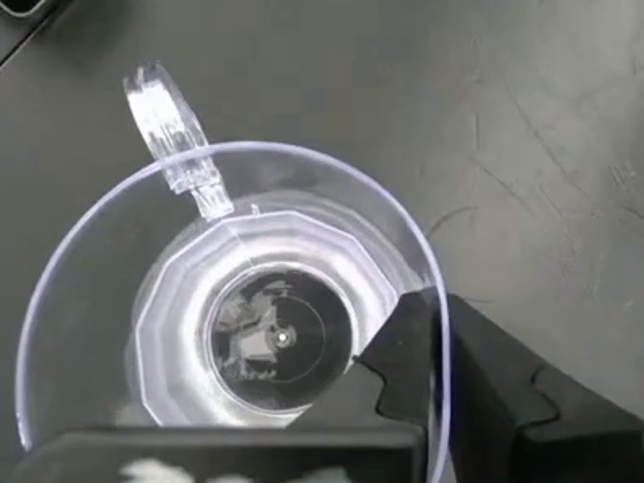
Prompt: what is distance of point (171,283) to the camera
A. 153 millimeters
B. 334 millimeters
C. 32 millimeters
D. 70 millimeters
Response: A

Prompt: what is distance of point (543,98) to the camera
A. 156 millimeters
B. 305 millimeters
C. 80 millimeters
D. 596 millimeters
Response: A

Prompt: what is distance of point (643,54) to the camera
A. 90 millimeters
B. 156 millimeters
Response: B

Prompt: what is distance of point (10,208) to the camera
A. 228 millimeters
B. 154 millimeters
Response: B

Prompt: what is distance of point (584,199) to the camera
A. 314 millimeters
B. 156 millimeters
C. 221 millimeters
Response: B

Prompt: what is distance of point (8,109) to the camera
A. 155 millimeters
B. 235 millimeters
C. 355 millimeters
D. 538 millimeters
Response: A

